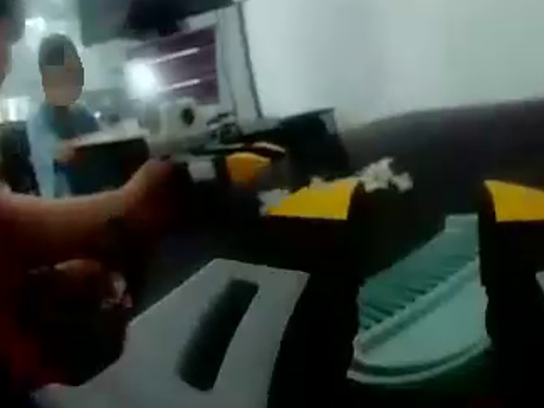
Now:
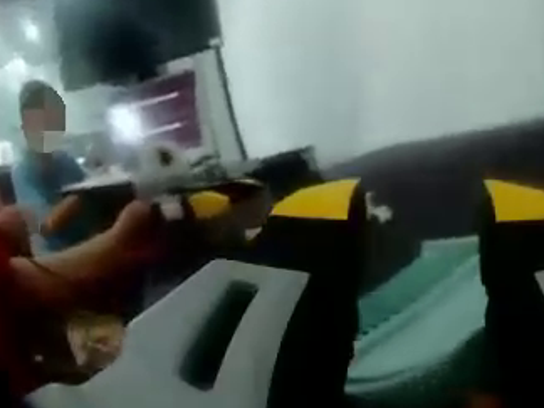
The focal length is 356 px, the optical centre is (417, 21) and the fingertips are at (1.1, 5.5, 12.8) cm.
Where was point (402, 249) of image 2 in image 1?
[424, 221]
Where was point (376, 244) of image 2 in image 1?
[396, 216]
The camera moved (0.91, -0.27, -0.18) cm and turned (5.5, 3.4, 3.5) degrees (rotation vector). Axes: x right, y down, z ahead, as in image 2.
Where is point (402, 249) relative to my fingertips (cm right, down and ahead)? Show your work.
Same point in image 1: (424, 221)
Lens distortion: too large to triangulate
Depth by eye ≈ 26.1 cm
Right of the camera ≈ -1.3 cm
Down from the camera ≈ 19.7 cm
From the fingertips = (right, down, depth) − fingertips = (-1.3, 19.7, 26.1) − (1.1, 5.5, 12.8) = (-2.4, 14.2, 13.3) cm
Between the fingers? no
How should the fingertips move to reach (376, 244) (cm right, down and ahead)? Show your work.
Same point in image 1: (396, 216)
Lens distortion: too large to triangulate
Depth by eye ≈ 29.1 cm
Right of the camera ≈ -3.9 cm
Down from the camera ≈ 21.4 cm
From the fingertips = (right, down, depth) − fingertips = (-3.9, 21.4, 29.1) − (1.1, 5.5, 12.8) = (-5.0, 15.9, 16.3) cm
Between the fingers? no
